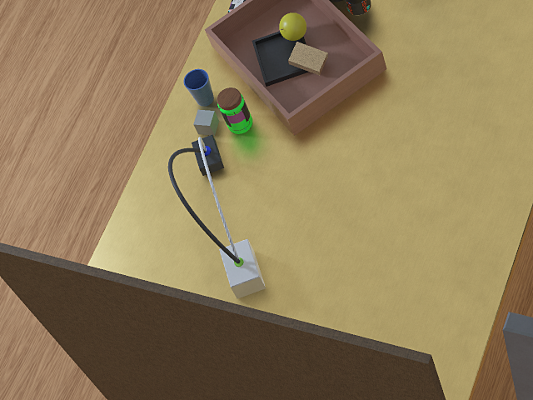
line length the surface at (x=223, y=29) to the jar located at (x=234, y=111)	0.33 metres
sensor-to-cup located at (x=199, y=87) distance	3.56 metres
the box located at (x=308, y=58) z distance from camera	3.49 metres
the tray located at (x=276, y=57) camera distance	3.57 metres
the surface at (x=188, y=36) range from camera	4.51 metres
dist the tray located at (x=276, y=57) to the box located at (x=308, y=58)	0.12 metres
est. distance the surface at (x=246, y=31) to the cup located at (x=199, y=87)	0.22 metres
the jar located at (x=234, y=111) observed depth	3.39 metres
